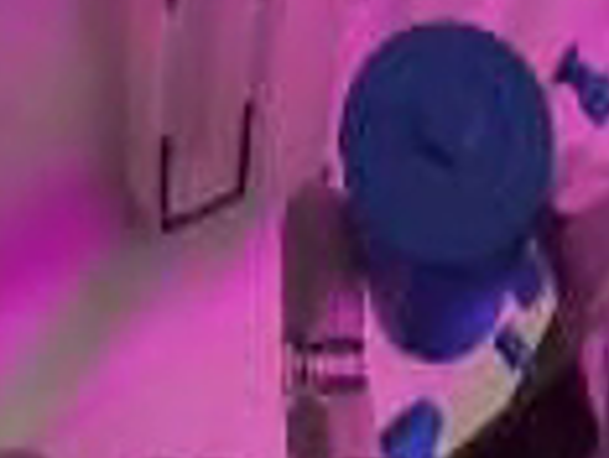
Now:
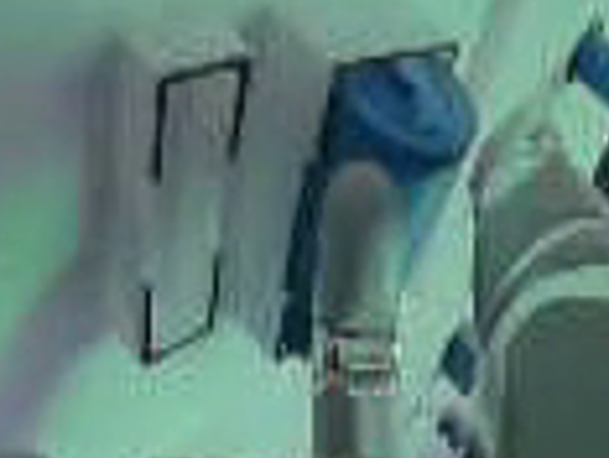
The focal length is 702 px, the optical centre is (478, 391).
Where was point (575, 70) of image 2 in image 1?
out of view
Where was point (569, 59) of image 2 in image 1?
out of view
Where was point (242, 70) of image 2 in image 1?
out of view
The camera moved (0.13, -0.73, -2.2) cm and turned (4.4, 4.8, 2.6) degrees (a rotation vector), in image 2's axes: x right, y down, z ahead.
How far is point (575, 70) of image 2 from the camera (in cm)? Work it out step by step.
In image 1: out of view, so can't triangulate
Estimated depth: about 24.0 cm
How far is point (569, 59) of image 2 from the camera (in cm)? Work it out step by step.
In image 1: out of view, so can't triangulate
Estimated depth: about 24.0 cm
